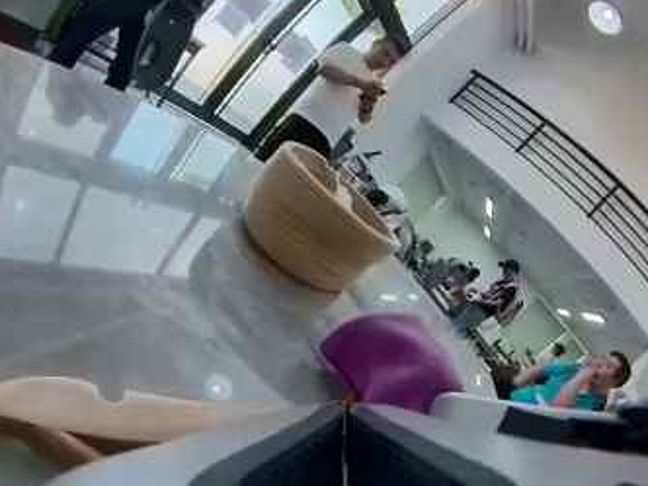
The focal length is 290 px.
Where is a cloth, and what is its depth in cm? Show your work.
Location: (387, 358)
Edge pixels: (356, 393), (430, 334)
Span in the image = sqrt((430 - 356)^2 + (393 - 334)^2) = 95 px
Real span ≈ 6.5 cm
Depth = focal length * real span / span in the image = 290 * 6.5 / 95 = 19.8 cm
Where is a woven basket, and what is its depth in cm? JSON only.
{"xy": [323, 241], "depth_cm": 27.9}
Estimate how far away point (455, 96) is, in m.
4.84
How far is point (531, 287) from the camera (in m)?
5.45
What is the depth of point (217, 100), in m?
3.01
